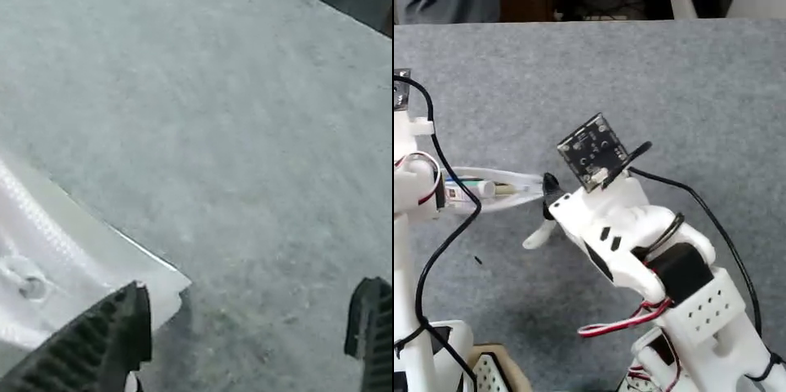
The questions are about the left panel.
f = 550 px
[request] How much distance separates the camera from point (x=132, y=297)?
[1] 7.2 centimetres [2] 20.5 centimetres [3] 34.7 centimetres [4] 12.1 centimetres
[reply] 4
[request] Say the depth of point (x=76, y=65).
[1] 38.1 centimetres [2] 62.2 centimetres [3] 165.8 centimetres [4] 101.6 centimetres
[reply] 1
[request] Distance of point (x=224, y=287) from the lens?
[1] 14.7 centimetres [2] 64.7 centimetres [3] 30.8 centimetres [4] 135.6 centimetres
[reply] 3
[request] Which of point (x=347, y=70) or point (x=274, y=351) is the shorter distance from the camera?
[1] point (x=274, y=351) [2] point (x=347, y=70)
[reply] 1
